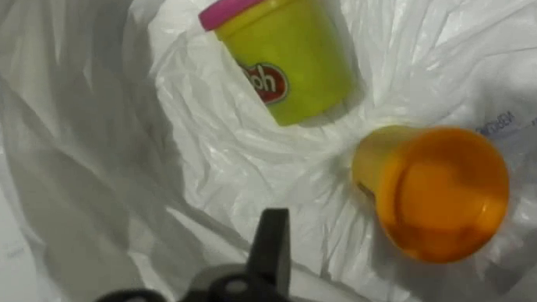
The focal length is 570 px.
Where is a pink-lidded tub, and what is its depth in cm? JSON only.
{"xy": [296, 57], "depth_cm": 21.6}
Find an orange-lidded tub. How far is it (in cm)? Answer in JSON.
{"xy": [440, 194], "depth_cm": 20.4}
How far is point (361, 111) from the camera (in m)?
0.253
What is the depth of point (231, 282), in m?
0.115
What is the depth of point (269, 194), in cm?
26.8
